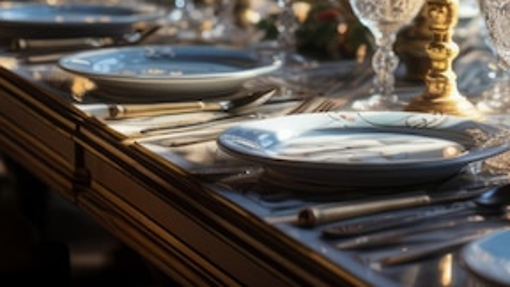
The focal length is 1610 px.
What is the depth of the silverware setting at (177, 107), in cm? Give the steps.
Edge pixels: (84, 112), (274, 95)
Actual span ≈ 23.0 cm
Apparent span = √((274 − 84)² + (112 − 95)²) = 191 px
Distance from the camera = focal length × actual span ÷ apparent span = 1610 × 23.0 ÷ 191 = 193.9 cm
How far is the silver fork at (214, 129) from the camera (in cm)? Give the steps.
Edge pixels: (159, 144), (340, 100)
Actual span ≈ 20.8 cm
Apparent span = √((340 − 159)² + (144 − 100)²) = 186 px
Distance from the camera = focal length × actual span ÷ apparent span = 1610 × 20.8 ÷ 186 = 180.0 cm
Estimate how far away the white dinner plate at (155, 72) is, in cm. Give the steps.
Edge pixels: (58, 65), (279, 65)
Actual span ≈ 29.3 cm
Apparent span = 279 − 58 = 221 px
Distance from the camera = focal length × actual span ÷ apparent span = 1610 × 29.3 ÷ 221 = 213.5 cm
